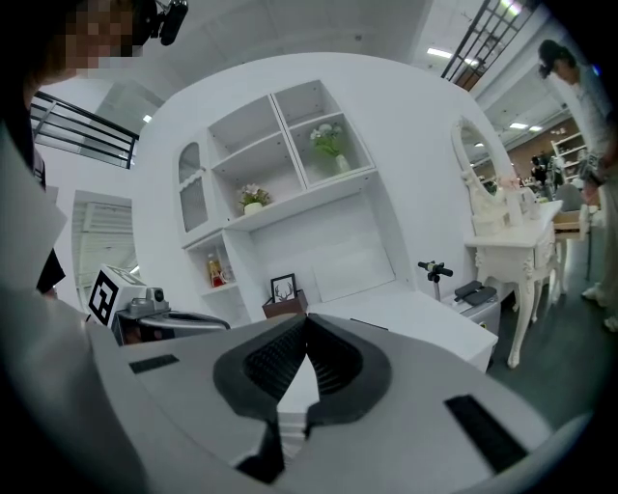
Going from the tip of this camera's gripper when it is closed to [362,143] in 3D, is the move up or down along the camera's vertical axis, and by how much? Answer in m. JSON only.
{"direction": "up", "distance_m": 0.466}

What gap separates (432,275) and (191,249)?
1.19 meters

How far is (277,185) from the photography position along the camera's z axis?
80.4 centimetres

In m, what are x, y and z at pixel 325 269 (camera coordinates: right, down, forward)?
(0.089, 0.137, 0.770)

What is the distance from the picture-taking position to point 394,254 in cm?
62.5

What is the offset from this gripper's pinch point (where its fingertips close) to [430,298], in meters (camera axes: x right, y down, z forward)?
(0.433, 0.139, 0.302)

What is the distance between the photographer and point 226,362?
0.04 m

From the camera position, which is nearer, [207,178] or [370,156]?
[370,156]

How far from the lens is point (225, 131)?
2.247ft

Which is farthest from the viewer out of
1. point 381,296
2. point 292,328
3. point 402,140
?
point 402,140

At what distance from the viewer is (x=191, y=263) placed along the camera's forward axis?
0.64 metres

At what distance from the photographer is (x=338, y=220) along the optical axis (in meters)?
0.77

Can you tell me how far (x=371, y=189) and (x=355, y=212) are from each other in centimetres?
15.7

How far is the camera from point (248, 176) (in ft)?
2.60

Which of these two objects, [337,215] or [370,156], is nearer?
[370,156]

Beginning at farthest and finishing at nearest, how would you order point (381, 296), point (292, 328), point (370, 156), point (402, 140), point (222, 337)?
point (402, 140) > point (381, 296) > point (370, 156) > point (292, 328) > point (222, 337)

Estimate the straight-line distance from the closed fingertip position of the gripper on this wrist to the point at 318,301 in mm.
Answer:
709

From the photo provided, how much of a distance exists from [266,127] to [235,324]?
4.073 ft

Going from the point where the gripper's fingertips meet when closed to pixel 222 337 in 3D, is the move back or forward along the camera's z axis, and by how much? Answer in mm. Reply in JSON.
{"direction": "back", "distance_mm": 48}

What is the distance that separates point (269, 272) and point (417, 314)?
29.07 inches

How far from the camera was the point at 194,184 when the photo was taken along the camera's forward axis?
1.990 ft

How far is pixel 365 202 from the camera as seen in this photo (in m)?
0.75

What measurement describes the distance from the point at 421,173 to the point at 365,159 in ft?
1.61

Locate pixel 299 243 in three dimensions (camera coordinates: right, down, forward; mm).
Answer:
(-53, -3, 805)

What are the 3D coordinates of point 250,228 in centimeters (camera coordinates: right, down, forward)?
(-31.9, -8.7, 75.5)

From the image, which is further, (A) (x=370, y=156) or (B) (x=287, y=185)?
(B) (x=287, y=185)

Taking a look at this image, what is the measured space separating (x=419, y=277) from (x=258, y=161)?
1.09 metres
